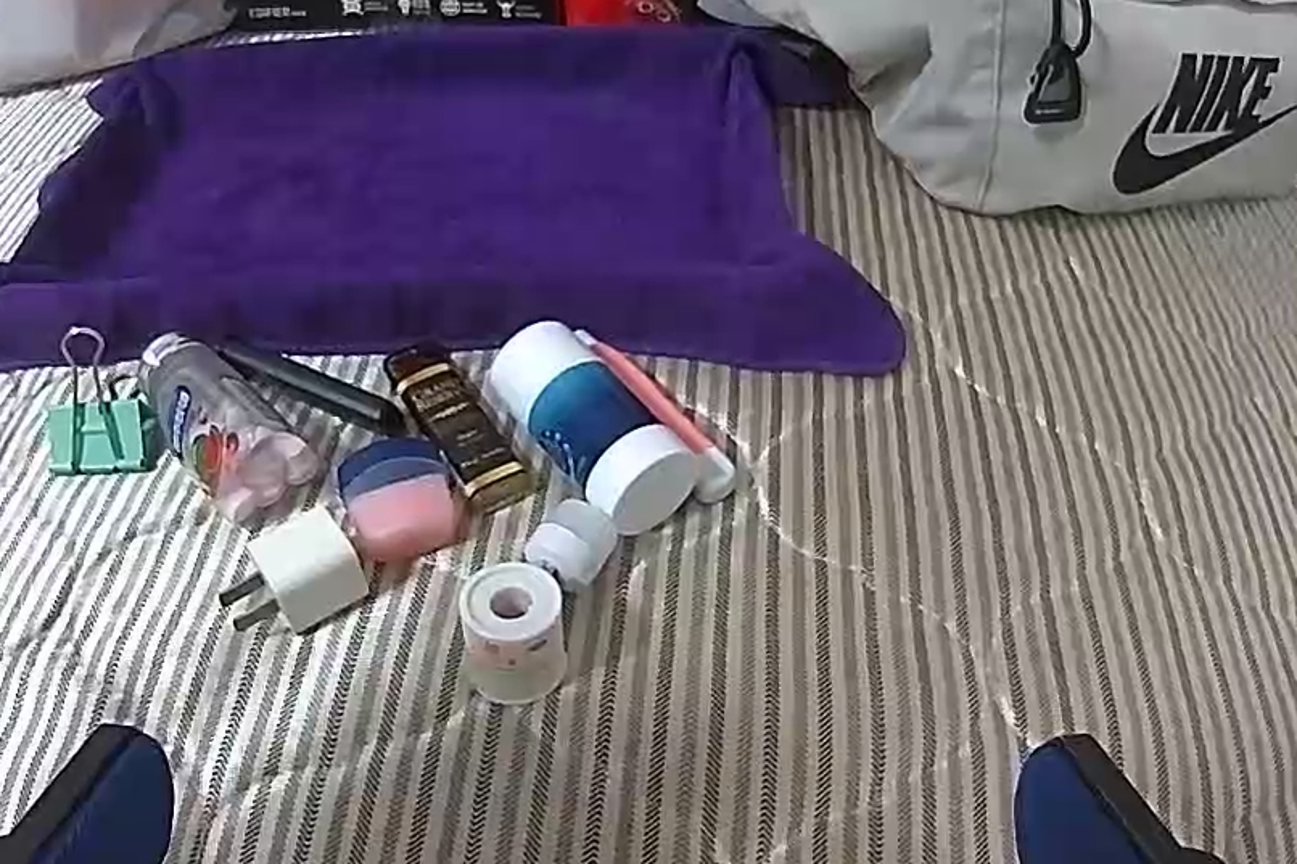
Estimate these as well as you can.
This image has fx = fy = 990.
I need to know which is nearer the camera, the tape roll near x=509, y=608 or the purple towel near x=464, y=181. The tape roll.
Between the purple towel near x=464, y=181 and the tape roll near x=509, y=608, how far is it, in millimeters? Roughly 245 millimeters.
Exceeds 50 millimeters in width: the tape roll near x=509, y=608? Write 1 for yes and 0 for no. 0
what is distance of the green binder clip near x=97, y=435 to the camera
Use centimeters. Roughly 34.1 centimeters.
